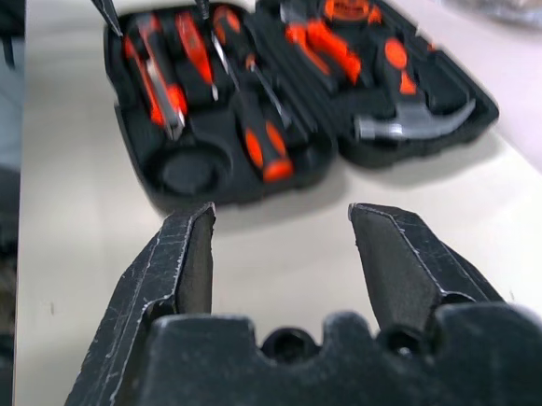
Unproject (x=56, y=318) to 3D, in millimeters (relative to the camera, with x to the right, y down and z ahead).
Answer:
(-120, 65, 201)

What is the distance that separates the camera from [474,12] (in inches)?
16.91

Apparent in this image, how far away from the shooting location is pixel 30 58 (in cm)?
34.1

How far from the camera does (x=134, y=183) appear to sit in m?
0.263

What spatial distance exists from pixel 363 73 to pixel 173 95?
6.34 inches

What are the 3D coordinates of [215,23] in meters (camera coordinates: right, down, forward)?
(-0.054, -0.175, 0.357)

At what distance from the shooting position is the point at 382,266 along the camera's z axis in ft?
0.283

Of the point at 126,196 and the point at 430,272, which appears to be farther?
the point at 126,196

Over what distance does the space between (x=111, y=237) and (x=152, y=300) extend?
0.192 m

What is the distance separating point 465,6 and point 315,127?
0.965 ft

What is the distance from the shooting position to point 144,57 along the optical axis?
0.318 metres

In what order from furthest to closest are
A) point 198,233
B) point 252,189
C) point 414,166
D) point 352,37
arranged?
point 352,37, point 414,166, point 252,189, point 198,233

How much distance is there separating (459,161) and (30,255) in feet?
1.038

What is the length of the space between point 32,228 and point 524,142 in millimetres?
389

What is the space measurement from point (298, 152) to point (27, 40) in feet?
0.996

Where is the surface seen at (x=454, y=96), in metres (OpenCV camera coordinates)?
(0.154, -0.089, 0.311)

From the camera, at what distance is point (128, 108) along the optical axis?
0.902ft

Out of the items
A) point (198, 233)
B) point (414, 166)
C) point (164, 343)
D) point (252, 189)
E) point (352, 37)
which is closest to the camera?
point (164, 343)

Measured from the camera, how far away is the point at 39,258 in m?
0.222

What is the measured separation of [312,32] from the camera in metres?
0.348

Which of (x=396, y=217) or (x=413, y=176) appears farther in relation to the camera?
(x=413, y=176)

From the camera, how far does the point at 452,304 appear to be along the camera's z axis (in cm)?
6.6

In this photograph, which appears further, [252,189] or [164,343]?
[252,189]
